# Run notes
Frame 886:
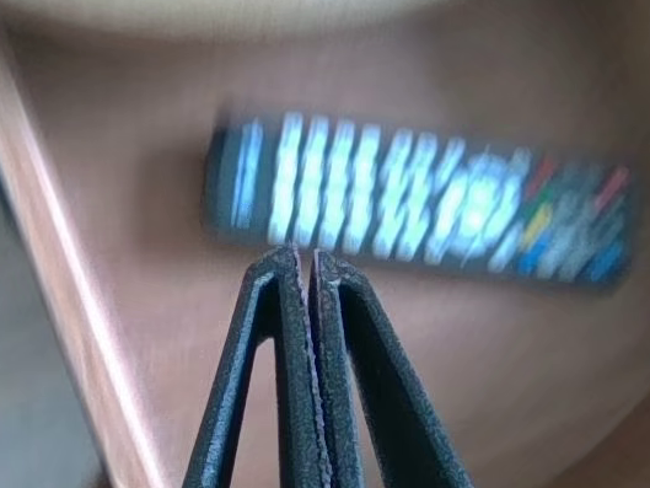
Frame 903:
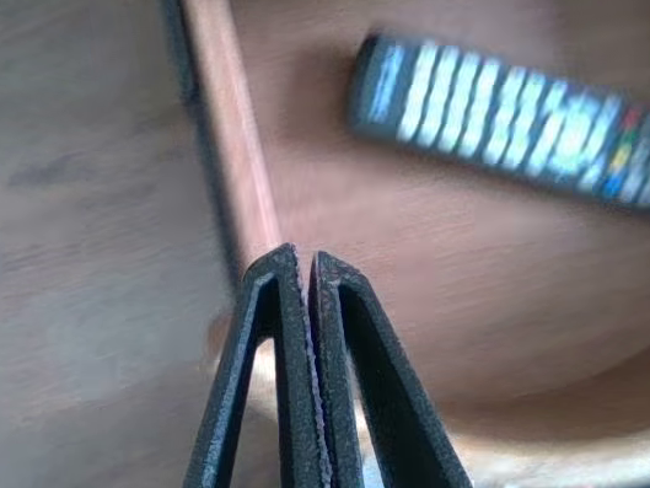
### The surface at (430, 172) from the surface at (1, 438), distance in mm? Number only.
673

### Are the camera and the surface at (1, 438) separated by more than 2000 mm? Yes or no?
No.

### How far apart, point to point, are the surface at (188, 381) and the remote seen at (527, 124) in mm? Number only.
598

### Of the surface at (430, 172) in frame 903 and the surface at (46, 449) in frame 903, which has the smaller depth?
surface at (430, 172) in frame 903

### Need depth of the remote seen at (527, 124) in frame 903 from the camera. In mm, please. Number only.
412

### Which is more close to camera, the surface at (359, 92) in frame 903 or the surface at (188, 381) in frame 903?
surface at (359, 92) in frame 903

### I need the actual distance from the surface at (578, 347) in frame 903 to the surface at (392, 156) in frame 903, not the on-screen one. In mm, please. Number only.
140

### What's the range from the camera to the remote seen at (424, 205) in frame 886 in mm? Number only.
343

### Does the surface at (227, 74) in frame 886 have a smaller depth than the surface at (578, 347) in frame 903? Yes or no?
Yes.

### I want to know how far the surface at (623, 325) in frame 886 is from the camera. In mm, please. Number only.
368

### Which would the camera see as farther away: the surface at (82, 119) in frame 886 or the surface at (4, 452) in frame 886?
surface at (4, 452) in frame 886

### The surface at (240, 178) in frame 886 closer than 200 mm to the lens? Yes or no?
No.

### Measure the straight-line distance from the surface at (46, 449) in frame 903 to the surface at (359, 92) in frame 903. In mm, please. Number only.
671

